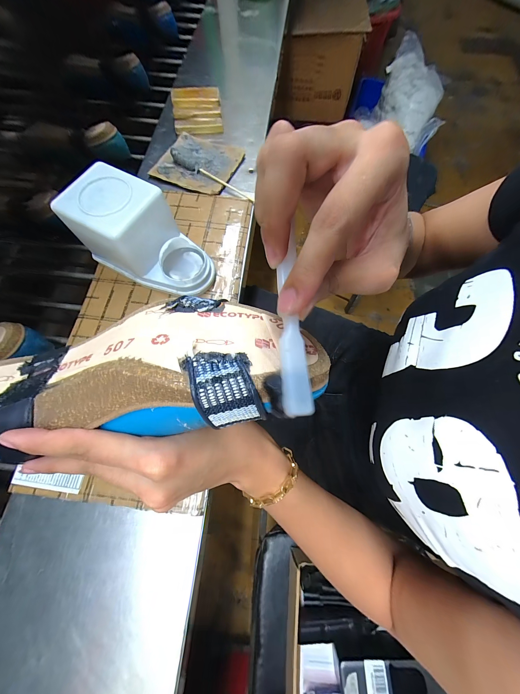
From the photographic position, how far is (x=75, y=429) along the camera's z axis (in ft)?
0.448

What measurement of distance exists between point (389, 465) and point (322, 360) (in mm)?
108

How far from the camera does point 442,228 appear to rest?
0.265 metres

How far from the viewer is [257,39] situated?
0.732m

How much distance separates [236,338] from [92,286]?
0.348 metres

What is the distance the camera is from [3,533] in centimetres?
27.8

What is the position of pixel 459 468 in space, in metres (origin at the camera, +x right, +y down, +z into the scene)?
(0.119, 0.073, 0.142)

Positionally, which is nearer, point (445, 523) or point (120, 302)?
point (445, 523)

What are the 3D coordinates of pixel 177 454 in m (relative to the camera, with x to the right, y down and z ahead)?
(-0.049, 0.064, 0.141)

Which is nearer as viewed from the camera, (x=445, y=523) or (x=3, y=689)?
(x=445, y=523)

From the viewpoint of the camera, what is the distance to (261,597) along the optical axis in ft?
1.414

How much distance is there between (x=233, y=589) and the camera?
89.3 cm

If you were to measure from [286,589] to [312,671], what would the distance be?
0.372ft

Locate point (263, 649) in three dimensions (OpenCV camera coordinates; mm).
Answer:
(7, 517, 407)

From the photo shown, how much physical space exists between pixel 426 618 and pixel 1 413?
305 millimetres

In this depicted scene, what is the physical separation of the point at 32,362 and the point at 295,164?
20.8 cm

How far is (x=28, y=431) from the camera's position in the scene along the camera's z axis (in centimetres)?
13.4

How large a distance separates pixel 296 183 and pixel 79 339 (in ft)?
1.232

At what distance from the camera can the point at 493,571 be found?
120mm

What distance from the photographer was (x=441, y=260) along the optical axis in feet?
0.955

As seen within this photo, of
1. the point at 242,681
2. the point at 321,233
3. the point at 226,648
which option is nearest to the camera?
the point at 321,233

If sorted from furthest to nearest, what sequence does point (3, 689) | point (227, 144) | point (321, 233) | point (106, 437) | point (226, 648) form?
point (226, 648) > point (227, 144) > point (3, 689) > point (106, 437) > point (321, 233)

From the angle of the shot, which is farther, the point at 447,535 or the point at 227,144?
the point at 227,144
